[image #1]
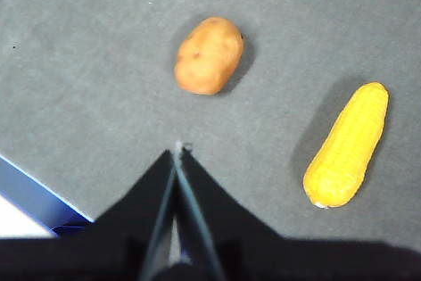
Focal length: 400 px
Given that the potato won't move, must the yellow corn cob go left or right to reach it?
left
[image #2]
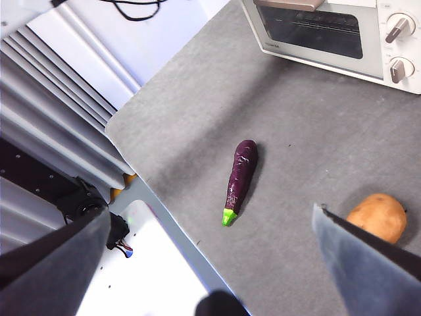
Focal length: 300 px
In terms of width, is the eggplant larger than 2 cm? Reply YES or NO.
YES
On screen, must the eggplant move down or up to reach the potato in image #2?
down
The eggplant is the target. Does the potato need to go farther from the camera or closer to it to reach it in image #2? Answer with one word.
farther
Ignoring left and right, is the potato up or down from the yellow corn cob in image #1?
up
